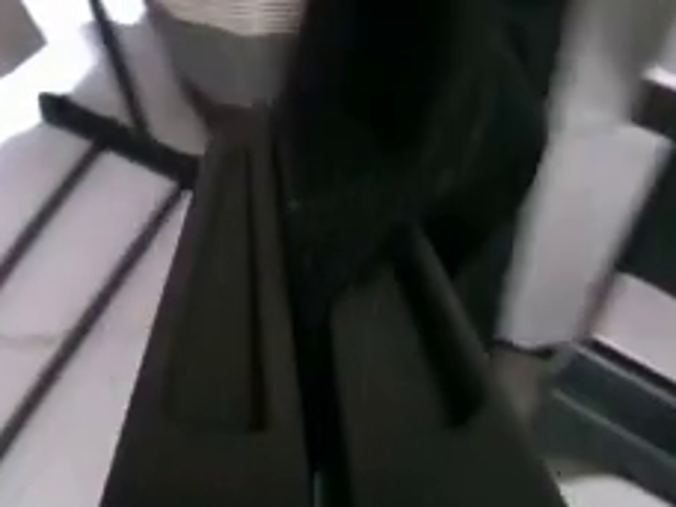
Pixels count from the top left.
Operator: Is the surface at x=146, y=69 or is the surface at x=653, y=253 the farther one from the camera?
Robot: The surface at x=146, y=69.
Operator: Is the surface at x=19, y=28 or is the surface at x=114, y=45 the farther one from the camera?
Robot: The surface at x=19, y=28.
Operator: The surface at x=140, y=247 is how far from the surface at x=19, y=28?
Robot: Roughly 43 cm.
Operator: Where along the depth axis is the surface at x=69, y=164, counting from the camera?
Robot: Roughly 128 cm.
